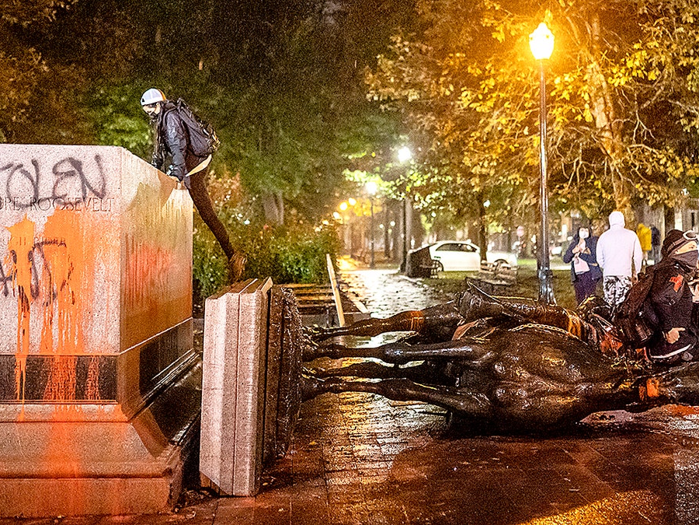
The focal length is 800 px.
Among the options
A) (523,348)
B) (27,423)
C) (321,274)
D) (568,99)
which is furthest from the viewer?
(321,274)

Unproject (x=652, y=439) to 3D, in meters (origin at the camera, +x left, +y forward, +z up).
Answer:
(-2.32, 6.16, -1.36)

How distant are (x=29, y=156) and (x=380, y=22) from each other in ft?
98.1

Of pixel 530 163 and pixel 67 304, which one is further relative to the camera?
pixel 530 163

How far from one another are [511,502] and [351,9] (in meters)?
31.6

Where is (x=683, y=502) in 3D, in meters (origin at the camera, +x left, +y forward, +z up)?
(-1.94, 4.68, -1.39)

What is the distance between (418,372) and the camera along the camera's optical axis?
265 inches

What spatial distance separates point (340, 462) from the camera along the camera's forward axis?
18.3 feet

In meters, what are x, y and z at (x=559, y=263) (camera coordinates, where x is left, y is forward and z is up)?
(-13.04, 49.93, -0.05)

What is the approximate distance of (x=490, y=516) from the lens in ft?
14.6

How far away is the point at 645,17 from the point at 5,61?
45.9 ft

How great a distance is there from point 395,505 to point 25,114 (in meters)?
17.6

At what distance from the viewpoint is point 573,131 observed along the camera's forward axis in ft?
61.6

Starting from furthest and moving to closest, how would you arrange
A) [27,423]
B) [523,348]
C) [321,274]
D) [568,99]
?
1. [321,274]
2. [568,99]
3. [523,348]
4. [27,423]

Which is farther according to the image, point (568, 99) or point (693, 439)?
point (568, 99)

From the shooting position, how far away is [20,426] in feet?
14.9

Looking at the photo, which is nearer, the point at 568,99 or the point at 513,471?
the point at 513,471

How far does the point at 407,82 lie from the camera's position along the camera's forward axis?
66.6 feet

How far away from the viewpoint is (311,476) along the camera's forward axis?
205 inches

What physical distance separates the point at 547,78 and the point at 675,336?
11283 millimetres

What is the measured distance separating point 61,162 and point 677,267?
188 inches

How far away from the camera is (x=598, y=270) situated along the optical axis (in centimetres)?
1440

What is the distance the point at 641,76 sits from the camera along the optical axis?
1720 centimetres
